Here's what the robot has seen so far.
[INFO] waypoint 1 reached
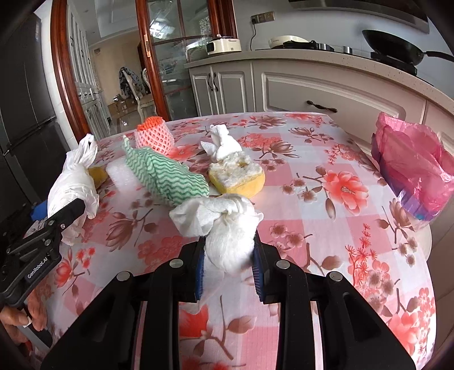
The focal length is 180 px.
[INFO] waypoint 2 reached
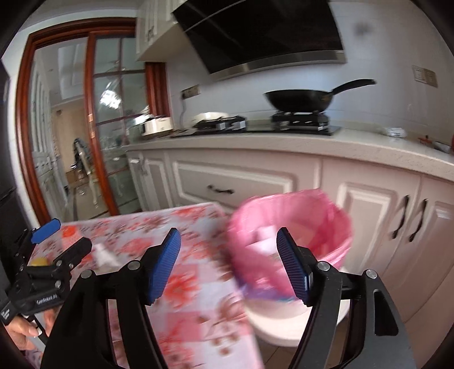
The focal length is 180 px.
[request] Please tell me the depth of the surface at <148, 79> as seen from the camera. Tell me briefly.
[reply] It's roughly 1.439 meters from the lens.
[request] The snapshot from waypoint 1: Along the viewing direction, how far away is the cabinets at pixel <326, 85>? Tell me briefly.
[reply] It's about 0.458 meters away.
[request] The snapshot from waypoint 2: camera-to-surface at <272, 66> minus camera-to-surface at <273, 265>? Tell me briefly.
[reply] The surface at <272, 66> sits 0.600 meters further back.
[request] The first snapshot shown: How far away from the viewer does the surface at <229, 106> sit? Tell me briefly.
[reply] Around 1.008 meters.
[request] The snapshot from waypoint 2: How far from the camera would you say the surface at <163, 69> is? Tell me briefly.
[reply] Maybe 1.462 meters.
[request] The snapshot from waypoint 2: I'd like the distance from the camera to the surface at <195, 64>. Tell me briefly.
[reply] 1.218 meters.
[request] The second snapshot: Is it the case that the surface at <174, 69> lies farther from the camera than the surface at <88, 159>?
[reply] No.
